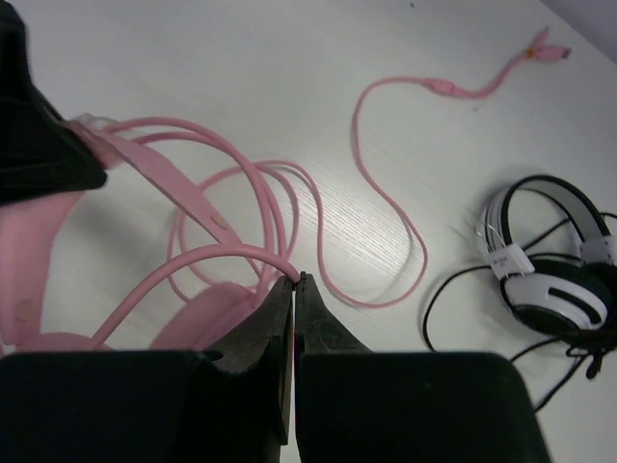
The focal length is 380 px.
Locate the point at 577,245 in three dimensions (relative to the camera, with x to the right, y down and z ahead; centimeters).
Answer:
(34.2, 1.4, 48.3)

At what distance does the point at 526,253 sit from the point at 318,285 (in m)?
0.267

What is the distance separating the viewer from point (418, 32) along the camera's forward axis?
1.495ft

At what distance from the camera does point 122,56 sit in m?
0.380

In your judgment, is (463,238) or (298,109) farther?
(463,238)

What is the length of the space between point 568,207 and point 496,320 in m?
0.169

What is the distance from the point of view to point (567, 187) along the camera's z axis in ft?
1.466

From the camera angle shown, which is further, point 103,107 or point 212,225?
point 103,107

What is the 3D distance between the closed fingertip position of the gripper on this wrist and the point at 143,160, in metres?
0.123

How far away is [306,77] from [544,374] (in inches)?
17.90

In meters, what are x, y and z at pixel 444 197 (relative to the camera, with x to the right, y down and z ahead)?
(0.158, -0.044, 0.449)

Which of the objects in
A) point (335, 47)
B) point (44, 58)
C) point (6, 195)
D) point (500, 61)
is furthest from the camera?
point (500, 61)

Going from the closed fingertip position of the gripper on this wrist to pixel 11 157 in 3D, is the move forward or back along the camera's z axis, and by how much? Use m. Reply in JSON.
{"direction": "forward", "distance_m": 0.047}

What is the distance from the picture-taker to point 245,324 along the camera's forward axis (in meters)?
0.094

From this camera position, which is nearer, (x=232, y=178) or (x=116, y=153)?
(x=116, y=153)

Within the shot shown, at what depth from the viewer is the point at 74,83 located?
369 mm

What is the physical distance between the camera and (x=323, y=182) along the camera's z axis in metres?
0.417

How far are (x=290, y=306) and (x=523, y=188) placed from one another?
0.452 metres

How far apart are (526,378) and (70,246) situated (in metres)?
0.526

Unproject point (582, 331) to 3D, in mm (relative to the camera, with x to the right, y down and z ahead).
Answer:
(275, 98, 380)

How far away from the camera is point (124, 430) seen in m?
0.030

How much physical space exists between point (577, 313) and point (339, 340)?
0.394 meters

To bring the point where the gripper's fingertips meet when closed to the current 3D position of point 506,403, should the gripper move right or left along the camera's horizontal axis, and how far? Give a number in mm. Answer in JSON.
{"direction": "right", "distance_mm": 21}

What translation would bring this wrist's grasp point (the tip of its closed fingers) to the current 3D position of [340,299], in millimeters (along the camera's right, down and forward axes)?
(38, 51, 263)

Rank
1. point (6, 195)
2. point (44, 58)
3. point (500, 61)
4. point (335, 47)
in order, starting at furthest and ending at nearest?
point (500, 61) → point (335, 47) → point (44, 58) → point (6, 195)

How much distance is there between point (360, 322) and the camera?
0.416m

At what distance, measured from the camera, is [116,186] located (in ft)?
1.217
